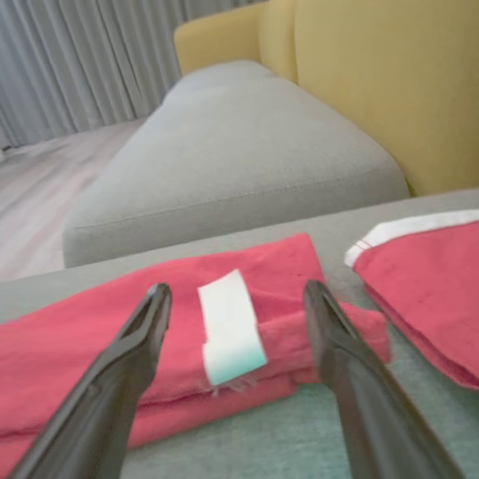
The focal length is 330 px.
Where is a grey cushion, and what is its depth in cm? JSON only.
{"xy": [245, 158], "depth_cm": 51.6}
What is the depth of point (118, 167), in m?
0.621
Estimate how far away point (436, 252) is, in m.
0.172
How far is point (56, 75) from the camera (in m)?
3.026
